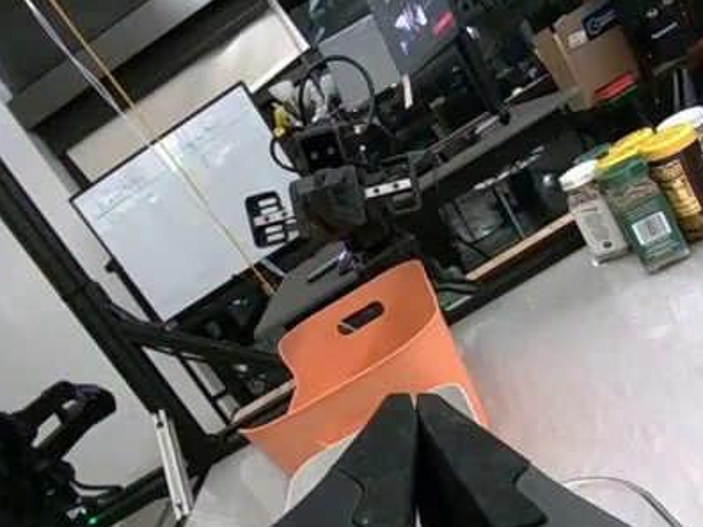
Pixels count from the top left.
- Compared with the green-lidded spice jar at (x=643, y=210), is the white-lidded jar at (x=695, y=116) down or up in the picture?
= up
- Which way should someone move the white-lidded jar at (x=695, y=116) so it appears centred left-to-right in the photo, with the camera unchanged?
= left
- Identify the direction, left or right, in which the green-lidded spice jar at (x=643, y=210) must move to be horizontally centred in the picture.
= left
